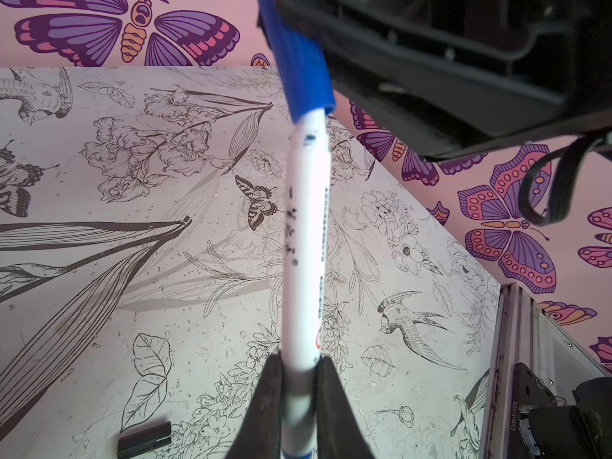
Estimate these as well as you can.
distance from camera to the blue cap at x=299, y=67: 7.0 cm.
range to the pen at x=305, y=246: 7.5 cm.
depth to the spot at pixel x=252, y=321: 28.0 cm.
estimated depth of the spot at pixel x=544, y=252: 54.4 cm.
